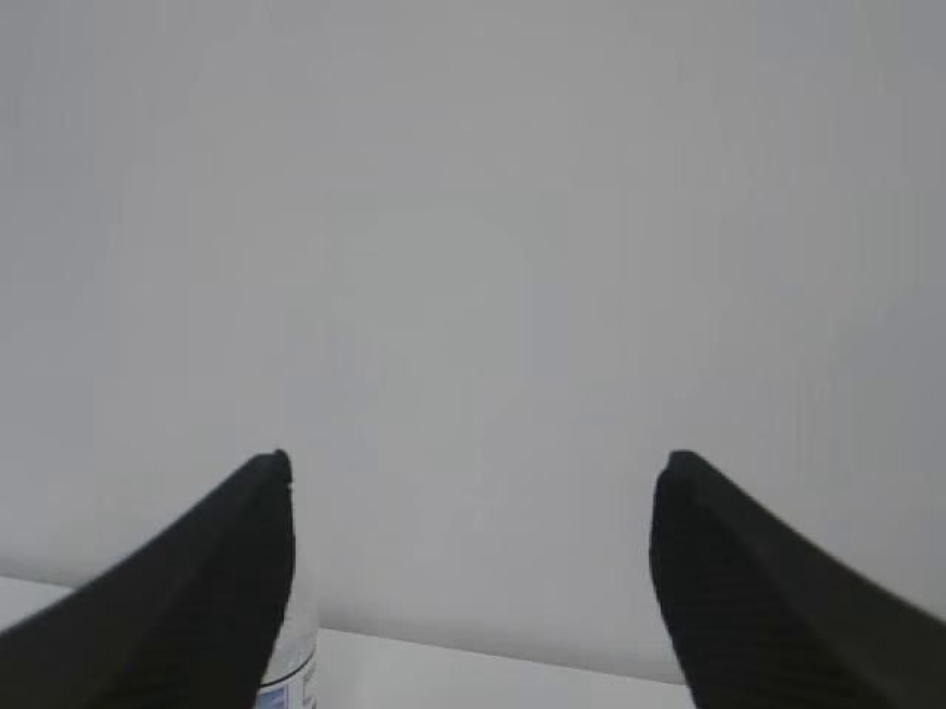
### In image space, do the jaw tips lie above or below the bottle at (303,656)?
Above.

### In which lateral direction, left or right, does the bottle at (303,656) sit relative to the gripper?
Left.

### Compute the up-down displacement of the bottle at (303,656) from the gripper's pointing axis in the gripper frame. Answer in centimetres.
Down 24.0 centimeters.

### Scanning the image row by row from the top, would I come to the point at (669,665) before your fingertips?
Nope.

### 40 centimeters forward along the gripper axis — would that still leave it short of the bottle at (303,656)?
Nope.

